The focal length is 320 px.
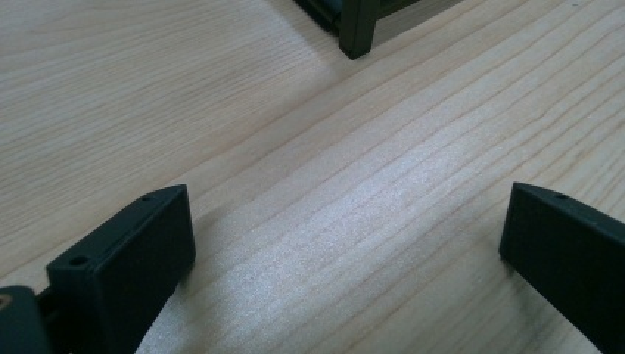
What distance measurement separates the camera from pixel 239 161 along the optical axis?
153 mm

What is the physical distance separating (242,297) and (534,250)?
0.101 metres

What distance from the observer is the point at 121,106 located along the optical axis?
167 millimetres

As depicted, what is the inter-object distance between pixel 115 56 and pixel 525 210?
0.212 metres

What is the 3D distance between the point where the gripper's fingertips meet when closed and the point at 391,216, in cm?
4.0

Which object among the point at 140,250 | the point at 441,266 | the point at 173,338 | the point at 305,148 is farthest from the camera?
the point at 305,148

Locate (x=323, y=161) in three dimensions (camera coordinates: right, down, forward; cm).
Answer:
(0.5, -0.8, 15.4)

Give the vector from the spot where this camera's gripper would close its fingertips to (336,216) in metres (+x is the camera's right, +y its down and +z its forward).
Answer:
(0.001, 0.010, 0.028)

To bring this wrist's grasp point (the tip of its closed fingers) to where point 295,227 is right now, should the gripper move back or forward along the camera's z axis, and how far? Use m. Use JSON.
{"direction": "forward", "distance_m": 0.026}

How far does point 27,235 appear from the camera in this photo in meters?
0.136

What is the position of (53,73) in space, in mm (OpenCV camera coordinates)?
(-144, -58, 176)

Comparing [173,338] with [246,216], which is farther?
[246,216]

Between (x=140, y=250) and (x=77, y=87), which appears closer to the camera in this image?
(x=140, y=250)

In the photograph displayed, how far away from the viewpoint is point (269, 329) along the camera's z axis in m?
0.121

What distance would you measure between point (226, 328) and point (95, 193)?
0.086 meters

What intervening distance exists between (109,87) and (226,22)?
0.077m

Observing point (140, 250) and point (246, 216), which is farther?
point (246, 216)

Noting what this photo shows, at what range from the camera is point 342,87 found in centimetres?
17.4

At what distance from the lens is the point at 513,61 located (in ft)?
0.609

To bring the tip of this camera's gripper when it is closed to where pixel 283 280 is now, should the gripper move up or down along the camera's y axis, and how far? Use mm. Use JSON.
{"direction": "down", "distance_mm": 34}

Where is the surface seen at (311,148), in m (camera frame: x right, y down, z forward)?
(0.000, -0.014, 0.157)

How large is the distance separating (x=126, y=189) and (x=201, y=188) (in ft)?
0.113

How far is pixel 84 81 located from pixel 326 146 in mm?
137

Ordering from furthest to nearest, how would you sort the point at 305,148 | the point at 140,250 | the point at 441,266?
the point at 305,148 → the point at 441,266 → the point at 140,250

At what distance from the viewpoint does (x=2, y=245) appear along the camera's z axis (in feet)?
0.440

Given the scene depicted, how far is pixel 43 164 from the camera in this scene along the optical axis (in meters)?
0.151

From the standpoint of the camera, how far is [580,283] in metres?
0.077
